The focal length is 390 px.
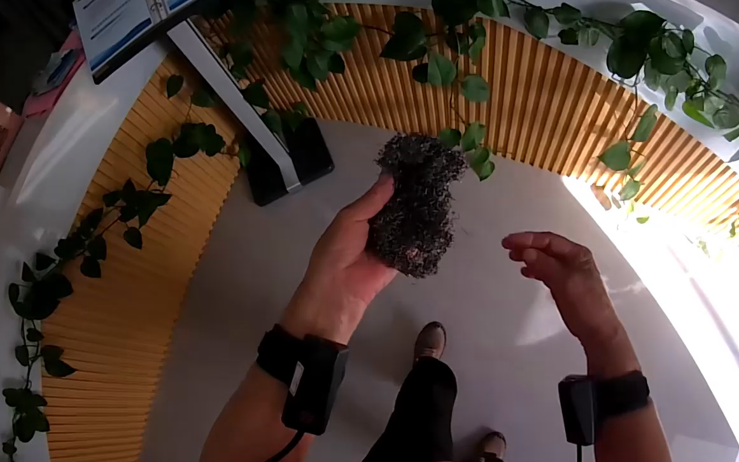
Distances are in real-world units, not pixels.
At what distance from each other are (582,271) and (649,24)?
0.653m

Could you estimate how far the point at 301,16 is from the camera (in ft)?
2.940

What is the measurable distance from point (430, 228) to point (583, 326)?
186 mm

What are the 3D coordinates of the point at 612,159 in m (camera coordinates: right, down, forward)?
(0.616, -0.199, 0.856)

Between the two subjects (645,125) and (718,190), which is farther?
(718,190)

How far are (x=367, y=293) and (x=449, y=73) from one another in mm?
848

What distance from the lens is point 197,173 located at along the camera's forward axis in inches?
55.76

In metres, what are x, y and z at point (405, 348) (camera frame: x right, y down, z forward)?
(0.109, 0.360, 1.160)

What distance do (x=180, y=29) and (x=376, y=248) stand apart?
90.4 centimetres

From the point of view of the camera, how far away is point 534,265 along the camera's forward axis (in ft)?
1.160

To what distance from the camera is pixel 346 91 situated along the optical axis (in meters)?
1.390

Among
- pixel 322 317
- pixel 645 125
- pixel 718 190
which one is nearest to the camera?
pixel 322 317

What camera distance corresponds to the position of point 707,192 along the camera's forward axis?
92.4 cm

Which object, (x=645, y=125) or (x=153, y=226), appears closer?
(x=645, y=125)

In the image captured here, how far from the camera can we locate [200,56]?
94.6 centimetres

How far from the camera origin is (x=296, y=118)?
1.633 metres

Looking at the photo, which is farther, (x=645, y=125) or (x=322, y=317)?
(x=645, y=125)

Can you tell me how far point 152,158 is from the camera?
3.330 ft

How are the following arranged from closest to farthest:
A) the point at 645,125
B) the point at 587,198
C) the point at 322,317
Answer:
the point at 322,317 < the point at 645,125 < the point at 587,198

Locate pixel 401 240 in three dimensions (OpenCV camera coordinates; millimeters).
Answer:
(25, 7, 315)

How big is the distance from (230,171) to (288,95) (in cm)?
39.8

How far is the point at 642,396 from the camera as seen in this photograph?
10.97 inches

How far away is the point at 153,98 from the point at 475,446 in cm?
147.9
